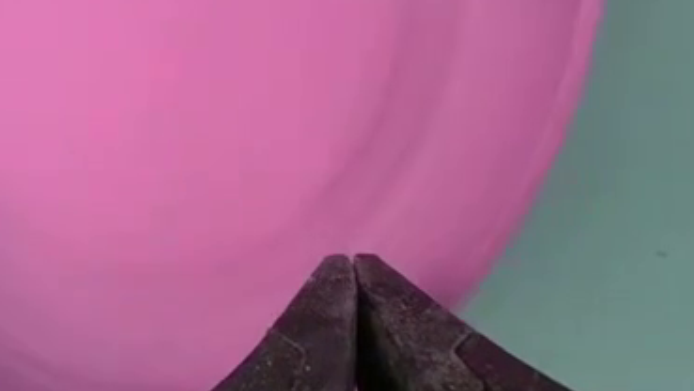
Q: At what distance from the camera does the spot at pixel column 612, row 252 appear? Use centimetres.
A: 17.9 centimetres
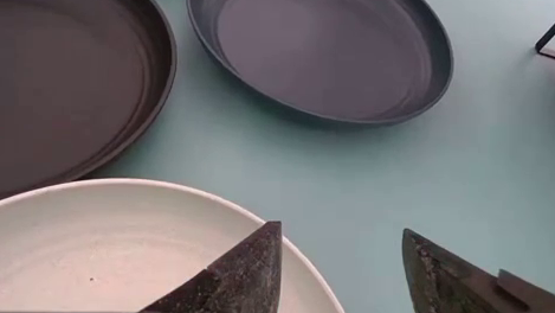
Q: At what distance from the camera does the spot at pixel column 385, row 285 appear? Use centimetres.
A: 20.1 centimetres
